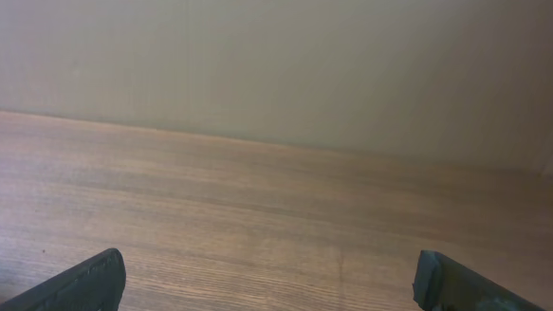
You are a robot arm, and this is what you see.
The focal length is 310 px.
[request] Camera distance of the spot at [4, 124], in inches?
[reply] The camera sees the spot at [4, 124] at a depth of 23.5 in.
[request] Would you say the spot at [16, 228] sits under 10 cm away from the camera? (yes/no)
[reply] No
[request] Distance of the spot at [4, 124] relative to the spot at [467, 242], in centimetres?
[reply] In the real scene, the spot at [467, 242] and the spot at [4, 124] are separated by 82.9 cm, point to point.
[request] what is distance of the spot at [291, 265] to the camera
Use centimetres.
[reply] The camera sees the spot at [291, 265] at a depth of 33.8 cm.
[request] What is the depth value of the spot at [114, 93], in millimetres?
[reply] Along the camera's viewing axis, the spot at [114, 93] is 630 mm out.
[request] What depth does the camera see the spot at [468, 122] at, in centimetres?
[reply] The spot at [468, 122] has a depth from the camera of 59.7 cm.
